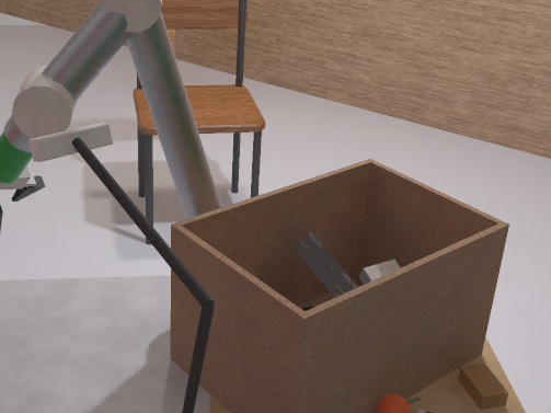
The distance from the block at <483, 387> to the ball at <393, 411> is 152 mm.
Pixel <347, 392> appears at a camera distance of 1042 mm.
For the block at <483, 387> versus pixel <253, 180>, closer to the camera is the block at <483, 387>.
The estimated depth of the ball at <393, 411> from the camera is 1072 mm.
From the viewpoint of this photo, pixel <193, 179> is 1169 mm away.
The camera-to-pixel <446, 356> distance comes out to 1178 mm.
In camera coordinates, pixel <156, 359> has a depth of 1188 mm.
